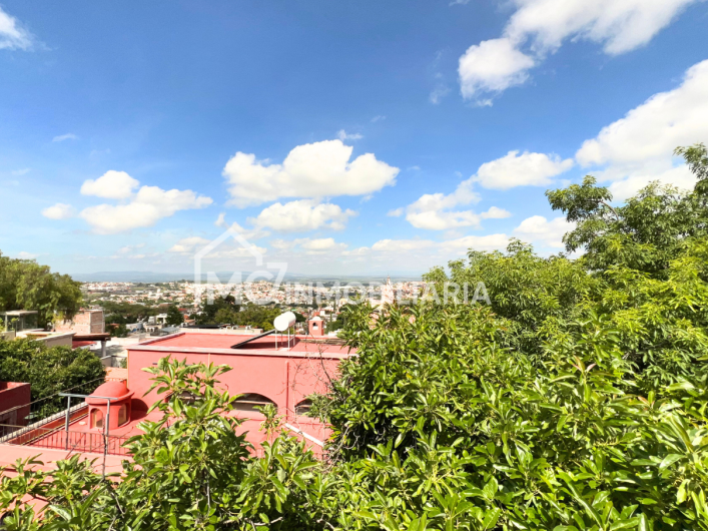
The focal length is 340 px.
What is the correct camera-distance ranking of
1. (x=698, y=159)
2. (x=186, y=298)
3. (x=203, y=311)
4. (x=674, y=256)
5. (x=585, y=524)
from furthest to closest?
(x=186, y=298)
(x=203, y=311)
(x=698, y=159)
(x=674, y=256)
(x=585, y=524)

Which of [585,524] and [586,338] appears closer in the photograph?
[585,524]

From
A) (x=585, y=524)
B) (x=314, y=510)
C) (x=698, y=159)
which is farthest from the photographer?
(x=698, y=159)

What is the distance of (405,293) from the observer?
658 centimetres

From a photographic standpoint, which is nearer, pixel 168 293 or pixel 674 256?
pixel 674 256

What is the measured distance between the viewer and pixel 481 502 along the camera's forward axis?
1.62 m

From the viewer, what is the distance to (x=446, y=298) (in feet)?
16.2

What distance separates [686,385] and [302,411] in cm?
809

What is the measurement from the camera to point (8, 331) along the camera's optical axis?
17967 millimetres

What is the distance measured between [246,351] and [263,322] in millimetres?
29410

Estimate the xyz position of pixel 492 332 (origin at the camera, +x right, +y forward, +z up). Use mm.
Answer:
(1352, 3431, -666)

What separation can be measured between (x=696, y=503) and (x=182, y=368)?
2.15m

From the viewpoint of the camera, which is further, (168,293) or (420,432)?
(168,293)

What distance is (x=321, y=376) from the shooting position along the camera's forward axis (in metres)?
7.69

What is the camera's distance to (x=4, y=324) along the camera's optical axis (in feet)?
63.8

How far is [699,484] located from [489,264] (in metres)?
6.57

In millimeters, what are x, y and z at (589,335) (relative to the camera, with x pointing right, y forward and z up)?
(1352, 2032, -407)

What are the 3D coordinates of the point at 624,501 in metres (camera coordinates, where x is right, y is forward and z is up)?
(1.04, 1.36, -0.91)

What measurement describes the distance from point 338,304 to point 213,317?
42.3 metres

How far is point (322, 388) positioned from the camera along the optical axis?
7637 millimetres

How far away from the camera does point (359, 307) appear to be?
11.5ft

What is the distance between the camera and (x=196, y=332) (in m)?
12.2

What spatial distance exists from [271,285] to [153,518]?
20.5 m
